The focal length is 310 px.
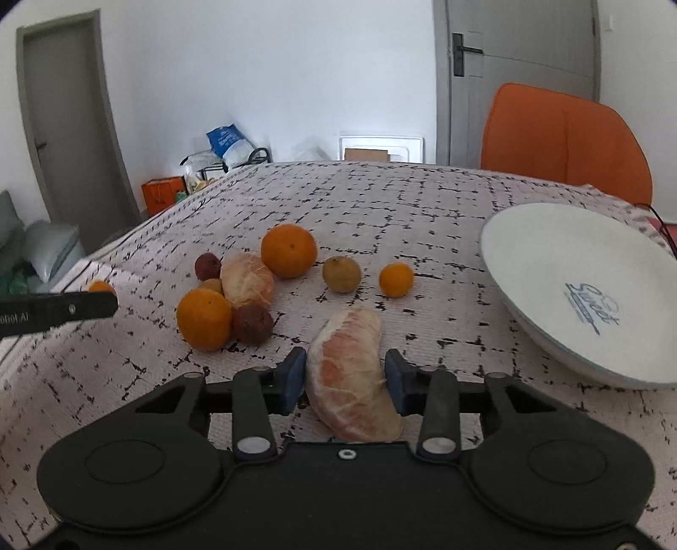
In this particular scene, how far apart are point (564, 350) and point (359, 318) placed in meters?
0.100

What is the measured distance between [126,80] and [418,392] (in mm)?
2998

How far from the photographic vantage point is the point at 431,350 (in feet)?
0.583

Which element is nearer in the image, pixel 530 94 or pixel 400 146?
pixel 530 94

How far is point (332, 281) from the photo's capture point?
22.0cm

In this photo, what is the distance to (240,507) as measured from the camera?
0.039 meters

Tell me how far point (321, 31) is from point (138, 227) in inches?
62.53

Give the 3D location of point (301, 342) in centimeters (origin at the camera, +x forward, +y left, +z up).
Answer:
(19.3, 2.9, -3.9)

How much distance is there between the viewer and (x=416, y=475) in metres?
0.049

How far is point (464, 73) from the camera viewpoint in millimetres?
1255

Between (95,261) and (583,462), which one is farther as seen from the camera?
(95,261)

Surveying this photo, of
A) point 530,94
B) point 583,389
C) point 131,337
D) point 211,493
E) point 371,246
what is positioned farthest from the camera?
point 530,94

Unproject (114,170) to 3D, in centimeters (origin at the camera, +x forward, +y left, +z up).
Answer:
(202.1, 198.2, 92.3)

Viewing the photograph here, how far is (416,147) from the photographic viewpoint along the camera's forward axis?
61.58 inches

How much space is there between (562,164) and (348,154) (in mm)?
1275

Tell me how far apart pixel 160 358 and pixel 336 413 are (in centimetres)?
14.4

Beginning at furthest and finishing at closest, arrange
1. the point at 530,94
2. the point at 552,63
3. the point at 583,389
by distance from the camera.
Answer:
the point at 552,63 → the point at 530,94 → the point at 583,389

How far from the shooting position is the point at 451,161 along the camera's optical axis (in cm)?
155.9

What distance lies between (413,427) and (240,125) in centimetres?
211.4

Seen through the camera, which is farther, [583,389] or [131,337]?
[131,337]

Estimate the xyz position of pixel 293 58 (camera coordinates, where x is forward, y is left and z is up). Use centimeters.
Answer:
(145.8, 30.9, 125.2)

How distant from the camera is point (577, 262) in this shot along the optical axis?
22.0cm

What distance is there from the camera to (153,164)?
7.140 ft
